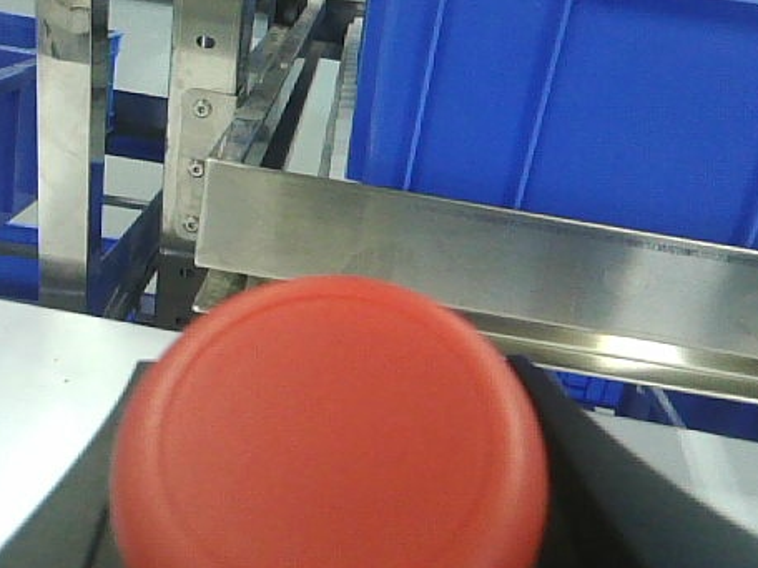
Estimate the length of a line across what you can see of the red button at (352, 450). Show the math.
True span ≈ 4.1 cm
Endpoints: (117, 450), (542, 450)
Apparent span = 542 - 117 = 425 px
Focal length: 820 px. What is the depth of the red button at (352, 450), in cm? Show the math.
Distance from the camera = focal length * true span / apparent span = 820 * 4.1 / 425 = 7.9 cm
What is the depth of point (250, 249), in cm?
50.0
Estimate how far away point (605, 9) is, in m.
0.45
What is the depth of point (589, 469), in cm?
8.6
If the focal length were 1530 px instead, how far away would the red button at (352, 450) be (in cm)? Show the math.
Distance from the camera = focal length * true span / apparent span = 1530 * 4.1 / 425 = 14.8 cm
